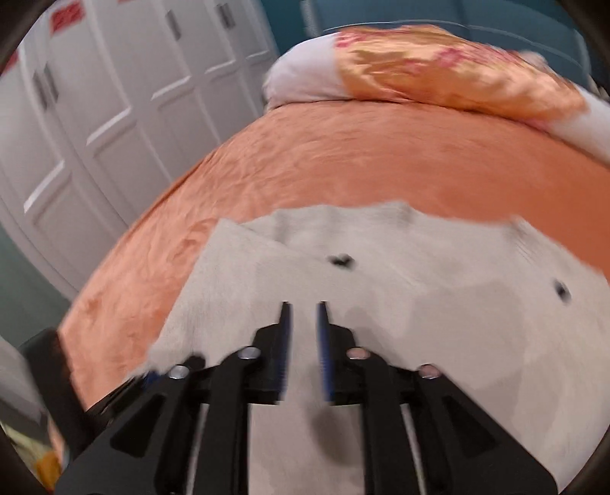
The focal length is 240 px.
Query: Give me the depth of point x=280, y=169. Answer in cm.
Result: Approximately 37.1 cm.
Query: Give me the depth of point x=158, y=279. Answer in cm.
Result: Approximately 26.4 cm.
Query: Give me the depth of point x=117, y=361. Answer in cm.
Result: Approximately 18.6 cm.
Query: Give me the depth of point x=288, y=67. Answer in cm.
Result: Approximately 60.9 cm.
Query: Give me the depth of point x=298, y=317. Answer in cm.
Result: Approximately 17.4 cm.
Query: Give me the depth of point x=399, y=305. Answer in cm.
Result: Approximately 15.6 cm.
